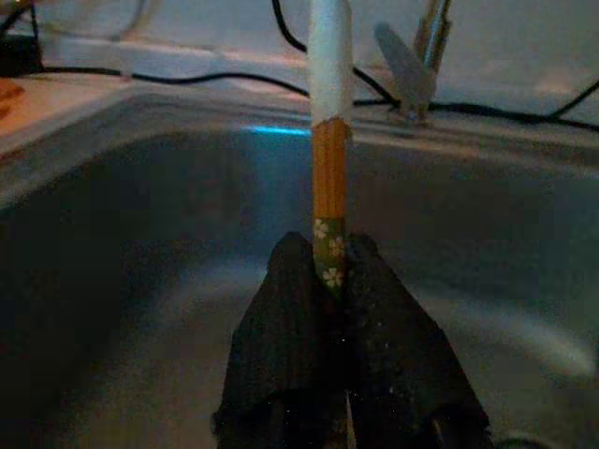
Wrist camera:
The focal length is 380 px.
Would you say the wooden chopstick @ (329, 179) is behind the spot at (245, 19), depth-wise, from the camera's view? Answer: no
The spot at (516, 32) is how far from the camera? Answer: about 13.9 inches
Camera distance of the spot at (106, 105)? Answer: about 13.0 inches
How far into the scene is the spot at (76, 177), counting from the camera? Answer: about 9.4 inches
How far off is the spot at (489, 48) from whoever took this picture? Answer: about 14.3 inches
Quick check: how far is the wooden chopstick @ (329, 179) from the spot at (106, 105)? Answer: about 12.5 inches
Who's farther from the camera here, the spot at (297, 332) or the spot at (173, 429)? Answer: the spot at (173, 429)
